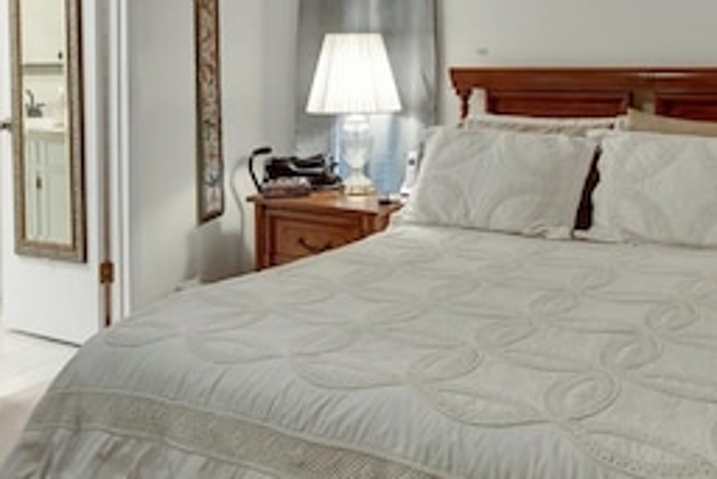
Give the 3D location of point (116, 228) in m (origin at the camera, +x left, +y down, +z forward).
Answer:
(1.03, -0.06, 3.71)

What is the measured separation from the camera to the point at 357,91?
143 inches

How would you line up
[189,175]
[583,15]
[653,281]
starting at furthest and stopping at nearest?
[189,175] > [583,15] > [653,281]

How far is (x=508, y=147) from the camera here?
2903 millimetres

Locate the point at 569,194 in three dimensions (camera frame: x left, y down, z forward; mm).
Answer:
(-681, -154, 2776)

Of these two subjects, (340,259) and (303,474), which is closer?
(303,474)

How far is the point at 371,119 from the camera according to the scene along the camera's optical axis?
3882 millimetres

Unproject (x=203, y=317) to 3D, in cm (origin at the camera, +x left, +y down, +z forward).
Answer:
(34, 16, 195)

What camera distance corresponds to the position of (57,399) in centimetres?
186

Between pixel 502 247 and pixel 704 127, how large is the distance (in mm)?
842

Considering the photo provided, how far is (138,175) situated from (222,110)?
567 mm

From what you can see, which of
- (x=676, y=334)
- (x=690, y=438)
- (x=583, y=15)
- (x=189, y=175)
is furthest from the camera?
(x=189, y=175)

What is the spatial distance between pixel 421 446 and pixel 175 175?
2.70 meters

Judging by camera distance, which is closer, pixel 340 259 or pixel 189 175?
pixel 340 259

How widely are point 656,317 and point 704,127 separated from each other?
3.90 feet

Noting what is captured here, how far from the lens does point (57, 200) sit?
3.97 metres

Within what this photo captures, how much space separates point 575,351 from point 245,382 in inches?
24.6

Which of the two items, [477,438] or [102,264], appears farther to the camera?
[102,264]

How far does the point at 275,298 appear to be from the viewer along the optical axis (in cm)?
208

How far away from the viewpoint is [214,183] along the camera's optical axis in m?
4.06

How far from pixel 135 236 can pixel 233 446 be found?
89.8 inches

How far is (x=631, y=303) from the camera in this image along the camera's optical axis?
2.01 meters

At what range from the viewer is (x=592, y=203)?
2818mm
